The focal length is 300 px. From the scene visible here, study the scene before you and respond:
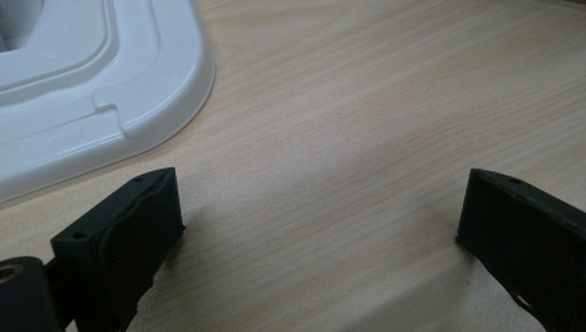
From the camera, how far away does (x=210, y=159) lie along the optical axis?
0.112 metres

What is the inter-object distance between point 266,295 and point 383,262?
3.9 centimetres

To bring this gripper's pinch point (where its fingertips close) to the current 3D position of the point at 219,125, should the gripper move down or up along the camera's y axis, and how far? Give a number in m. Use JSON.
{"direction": "up", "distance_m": 0.024}

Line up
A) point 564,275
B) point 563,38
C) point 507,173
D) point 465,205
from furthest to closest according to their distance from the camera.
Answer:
point 563,38
point 507,173
point 465,205
point 564,275

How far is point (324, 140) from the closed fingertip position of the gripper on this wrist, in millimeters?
18

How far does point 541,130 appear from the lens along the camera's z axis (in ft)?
0.387

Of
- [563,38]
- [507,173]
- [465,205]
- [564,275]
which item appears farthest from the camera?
[563,38]

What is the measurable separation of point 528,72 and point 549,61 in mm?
13

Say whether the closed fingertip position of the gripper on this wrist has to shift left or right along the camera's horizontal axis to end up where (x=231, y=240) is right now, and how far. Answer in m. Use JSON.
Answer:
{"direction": "left", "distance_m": 0.030}

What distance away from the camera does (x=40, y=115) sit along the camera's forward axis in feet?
0.362

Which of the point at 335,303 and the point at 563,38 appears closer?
the point at 335,303

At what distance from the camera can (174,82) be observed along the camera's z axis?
0.110m

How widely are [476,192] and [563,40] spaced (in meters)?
0.116

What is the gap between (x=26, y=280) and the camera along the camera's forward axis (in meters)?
0.050

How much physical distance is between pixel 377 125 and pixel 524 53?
8.2cm

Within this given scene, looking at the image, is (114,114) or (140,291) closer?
(140,291)

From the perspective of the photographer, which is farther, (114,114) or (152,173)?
(114,114)

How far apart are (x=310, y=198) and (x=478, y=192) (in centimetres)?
5.1

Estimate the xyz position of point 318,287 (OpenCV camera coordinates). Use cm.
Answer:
(0.8, 3.8, 9.3)

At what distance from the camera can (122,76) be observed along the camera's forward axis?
0.394 feet

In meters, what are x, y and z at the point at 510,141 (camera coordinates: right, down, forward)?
(0.085, -0.010, 0.116)

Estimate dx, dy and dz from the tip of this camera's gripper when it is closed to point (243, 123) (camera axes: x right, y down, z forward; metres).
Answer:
(-0.029, -0.024, 0.006)

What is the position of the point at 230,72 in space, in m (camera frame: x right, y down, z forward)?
(-0.027, -0.041, 0.130)

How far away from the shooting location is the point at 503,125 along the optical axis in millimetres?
119

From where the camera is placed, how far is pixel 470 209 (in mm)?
84

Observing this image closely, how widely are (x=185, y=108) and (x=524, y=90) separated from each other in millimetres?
140

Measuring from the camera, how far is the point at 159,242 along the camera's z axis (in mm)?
75
